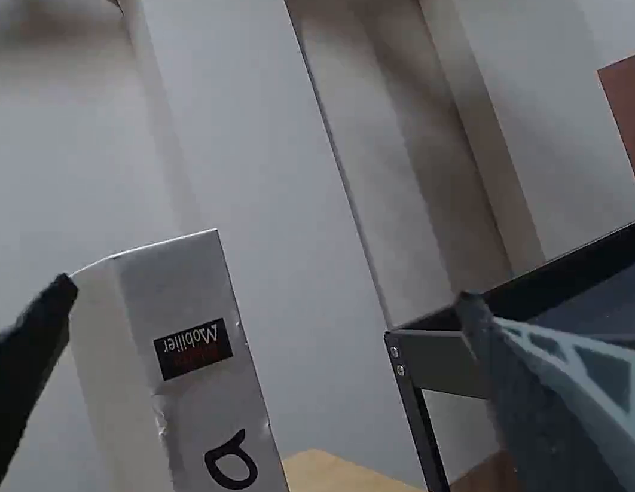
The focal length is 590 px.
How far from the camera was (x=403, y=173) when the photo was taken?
2.239 m

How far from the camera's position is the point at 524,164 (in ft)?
7.483

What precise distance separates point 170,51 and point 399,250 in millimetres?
1090

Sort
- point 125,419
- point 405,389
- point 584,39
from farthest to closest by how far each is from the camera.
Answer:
point 584,39, point 405,389, point 125,419

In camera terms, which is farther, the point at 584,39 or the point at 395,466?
the point at 584,39

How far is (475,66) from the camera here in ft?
7.405

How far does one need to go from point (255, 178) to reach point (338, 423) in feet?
2.494

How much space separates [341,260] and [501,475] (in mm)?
1030

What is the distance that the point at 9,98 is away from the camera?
157.2 cm

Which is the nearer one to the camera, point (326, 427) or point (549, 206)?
point (326, 427)

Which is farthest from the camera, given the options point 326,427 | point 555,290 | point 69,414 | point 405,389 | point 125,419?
point 326,427

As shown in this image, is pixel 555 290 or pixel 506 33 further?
pixel 506 33

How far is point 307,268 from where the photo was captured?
1767 mm

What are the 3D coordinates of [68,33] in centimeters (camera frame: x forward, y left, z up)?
(167.6, 77.5, 65.1)

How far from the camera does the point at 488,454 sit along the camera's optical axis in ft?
7.217

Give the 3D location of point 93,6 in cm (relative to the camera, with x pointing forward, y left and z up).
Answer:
(172.3, 71.7, 75.8)

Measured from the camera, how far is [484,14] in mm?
2315

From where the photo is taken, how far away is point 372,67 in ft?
7.353

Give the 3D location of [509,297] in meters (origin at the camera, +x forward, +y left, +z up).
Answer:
(0.721, -0.233, -0.065)

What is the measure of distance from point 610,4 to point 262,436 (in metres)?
3.714

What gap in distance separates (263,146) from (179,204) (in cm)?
31.1

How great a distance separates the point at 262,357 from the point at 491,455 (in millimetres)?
1058

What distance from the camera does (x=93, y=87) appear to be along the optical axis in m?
1.697
